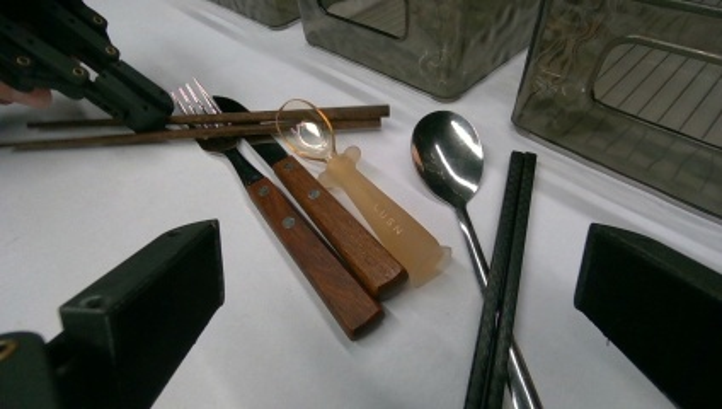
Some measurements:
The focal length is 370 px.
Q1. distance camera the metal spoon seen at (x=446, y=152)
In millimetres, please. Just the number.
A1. 186

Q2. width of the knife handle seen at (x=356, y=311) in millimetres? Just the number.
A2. 14

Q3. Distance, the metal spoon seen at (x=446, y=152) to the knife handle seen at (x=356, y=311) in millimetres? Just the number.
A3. 93

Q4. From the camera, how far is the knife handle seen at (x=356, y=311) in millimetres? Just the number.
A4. 137

